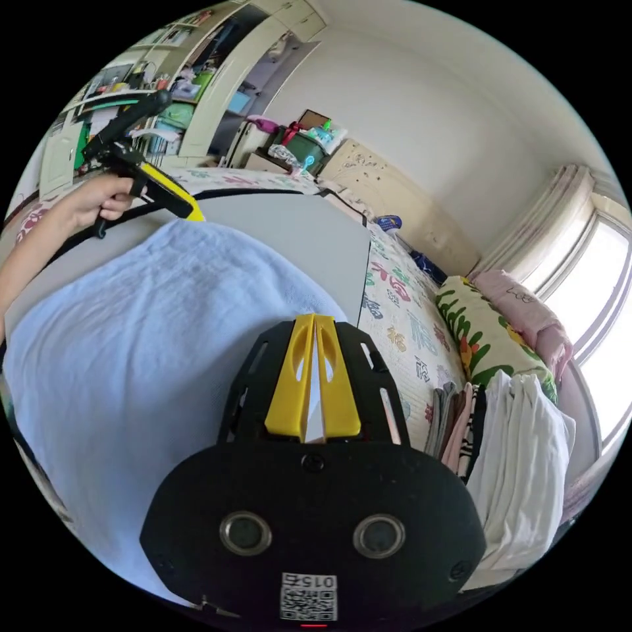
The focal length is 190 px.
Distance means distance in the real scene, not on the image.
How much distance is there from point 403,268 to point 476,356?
782 mm

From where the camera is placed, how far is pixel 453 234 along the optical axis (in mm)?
1985

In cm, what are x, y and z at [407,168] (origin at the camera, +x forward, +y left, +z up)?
(176.8, -122.0, 197.4)

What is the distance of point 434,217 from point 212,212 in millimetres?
2674

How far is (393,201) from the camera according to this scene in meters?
2.00

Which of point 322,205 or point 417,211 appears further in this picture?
point 417,211

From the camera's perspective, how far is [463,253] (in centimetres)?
205.1

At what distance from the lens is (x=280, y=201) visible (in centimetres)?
72.7

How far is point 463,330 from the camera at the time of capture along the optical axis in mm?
840

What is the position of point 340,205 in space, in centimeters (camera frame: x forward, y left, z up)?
(158.5, -25.0, 110.4)

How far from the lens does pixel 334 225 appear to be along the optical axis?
911mm

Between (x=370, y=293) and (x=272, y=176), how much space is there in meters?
1.23

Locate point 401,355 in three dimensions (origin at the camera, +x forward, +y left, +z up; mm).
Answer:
(477, -239, -99)

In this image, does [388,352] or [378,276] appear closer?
[388,352]

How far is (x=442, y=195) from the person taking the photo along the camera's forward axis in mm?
1805

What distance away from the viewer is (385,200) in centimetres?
201.8

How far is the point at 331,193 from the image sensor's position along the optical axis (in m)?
1.67

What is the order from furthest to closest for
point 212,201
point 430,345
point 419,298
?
point 419,298 > point 430,345 > point 212,201

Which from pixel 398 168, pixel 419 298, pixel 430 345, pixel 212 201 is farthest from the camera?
pixel 398 168

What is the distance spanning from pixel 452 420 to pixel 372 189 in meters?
2.57

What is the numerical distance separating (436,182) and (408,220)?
728 millimetres

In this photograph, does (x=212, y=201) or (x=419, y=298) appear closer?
(x=212, y=201)

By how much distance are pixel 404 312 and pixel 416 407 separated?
397 mm
